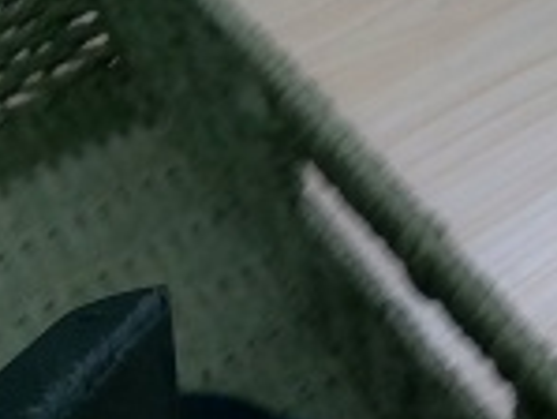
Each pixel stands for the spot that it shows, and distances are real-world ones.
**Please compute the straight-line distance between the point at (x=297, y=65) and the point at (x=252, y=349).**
13.4 cm

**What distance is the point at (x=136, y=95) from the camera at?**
32.5 cm

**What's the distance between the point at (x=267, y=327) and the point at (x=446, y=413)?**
8.7 cm

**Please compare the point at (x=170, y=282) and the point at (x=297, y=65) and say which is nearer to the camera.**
the point at (x=170, y=282)

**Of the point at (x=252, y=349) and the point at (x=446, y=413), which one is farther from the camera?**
the point at (x=252, y=349)

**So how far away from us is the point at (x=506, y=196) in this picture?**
29.6 cm

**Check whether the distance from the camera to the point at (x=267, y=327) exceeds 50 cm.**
no

